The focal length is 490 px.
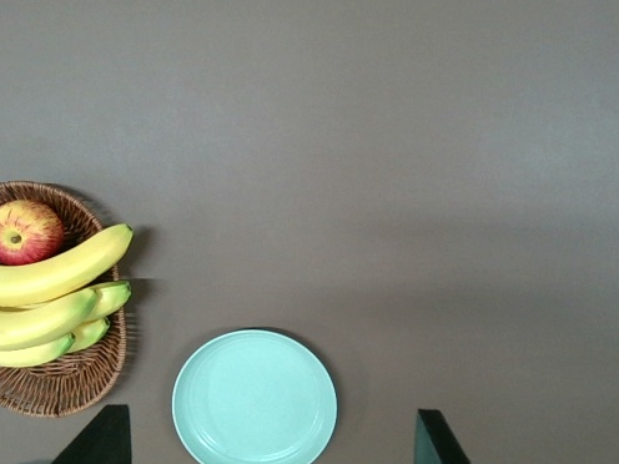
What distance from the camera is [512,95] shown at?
55.7cm

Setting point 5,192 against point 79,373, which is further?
point 79,373

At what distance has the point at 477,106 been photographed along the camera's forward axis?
21.99 inches

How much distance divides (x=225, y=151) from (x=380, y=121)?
0.18 metres

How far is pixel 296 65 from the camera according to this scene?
551 mm

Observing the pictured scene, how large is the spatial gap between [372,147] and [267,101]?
0.428 ft

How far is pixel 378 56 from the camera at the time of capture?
551mm

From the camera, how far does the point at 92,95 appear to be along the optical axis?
55.2cm

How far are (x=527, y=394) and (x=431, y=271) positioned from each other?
20.4cm

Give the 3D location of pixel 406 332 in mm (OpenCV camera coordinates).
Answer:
(118, 123, 588)

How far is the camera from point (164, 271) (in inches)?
22.71

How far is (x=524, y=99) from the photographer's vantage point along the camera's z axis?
558 millimetres

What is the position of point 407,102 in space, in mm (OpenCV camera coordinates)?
(111, -146, 557)

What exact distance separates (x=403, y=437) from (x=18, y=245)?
0.50 metres

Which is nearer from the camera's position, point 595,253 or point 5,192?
point 5,192

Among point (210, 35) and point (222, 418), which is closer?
point (210, 35)

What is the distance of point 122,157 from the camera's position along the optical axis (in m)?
0.56

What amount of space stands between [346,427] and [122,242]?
0.35 metres

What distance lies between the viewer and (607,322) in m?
0.59

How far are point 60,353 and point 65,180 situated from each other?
199 millimetres

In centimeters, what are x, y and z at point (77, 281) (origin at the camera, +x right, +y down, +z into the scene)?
(-24.2, 5.2, 49.9)
